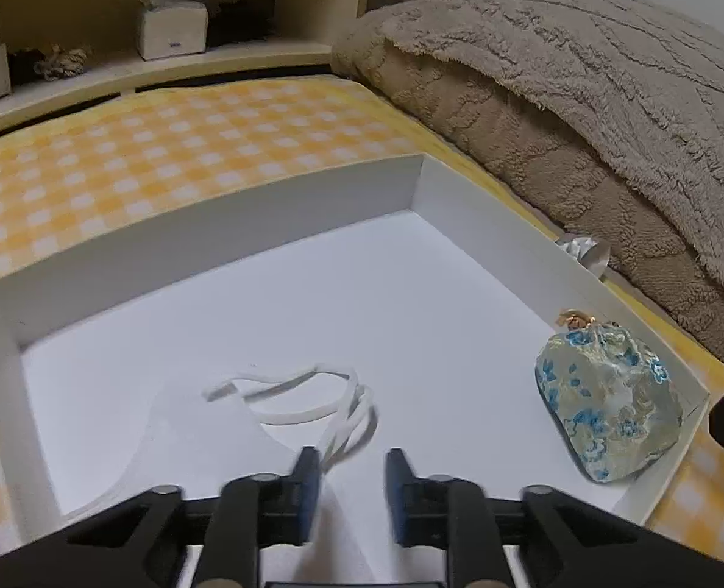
The real-world distance between pixel (302, 104) and pixel (663, 352) is approximately 43.6 centimetres.
Comparing pixel (12, 379) with pixel (302, 104), the nearer to the camera is pixel (12, 379).
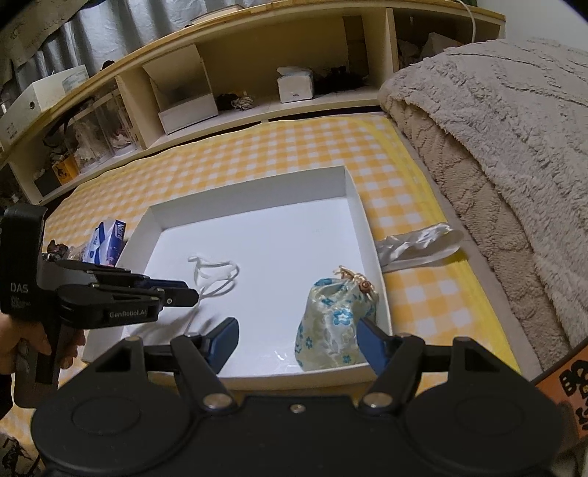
The real-world distance between pixel (343, 306) and pixel (231, 357) is approximately 12.4 centimetres.
Comparing pixel (290, 245) with pixel (281, 30), the nearer to the camera is pixel (290, 245).
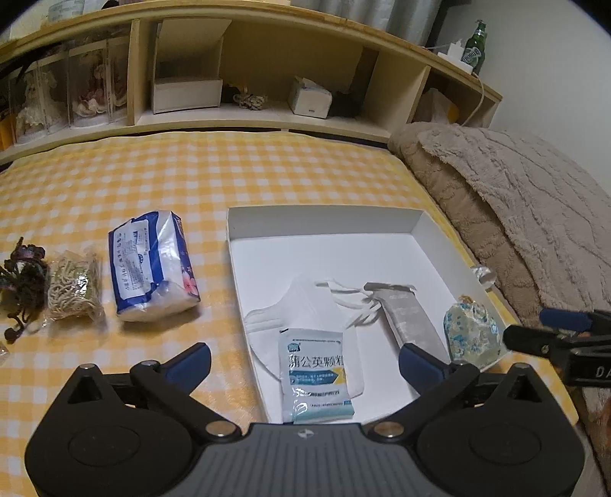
The real-world distance between pixel (181, 371) and pixel (150, 80) is approximately 72.3 centimetres.
Comparing pixel (225, 176) with pixel (238, 374), the nearer to the camera is pixel (238, 374).
